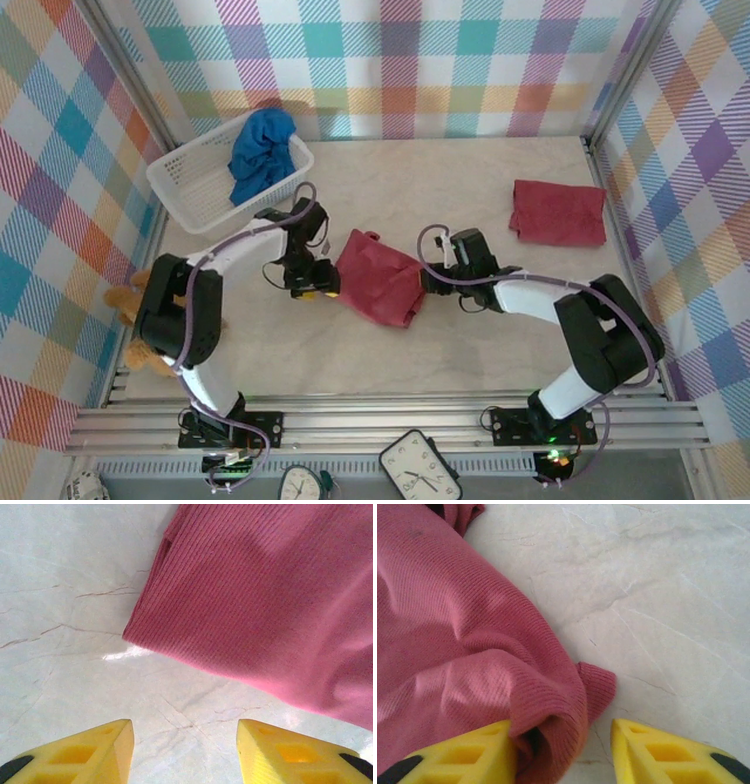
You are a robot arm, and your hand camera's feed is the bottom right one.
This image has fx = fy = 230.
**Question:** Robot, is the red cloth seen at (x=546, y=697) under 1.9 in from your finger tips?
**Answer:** Yes.

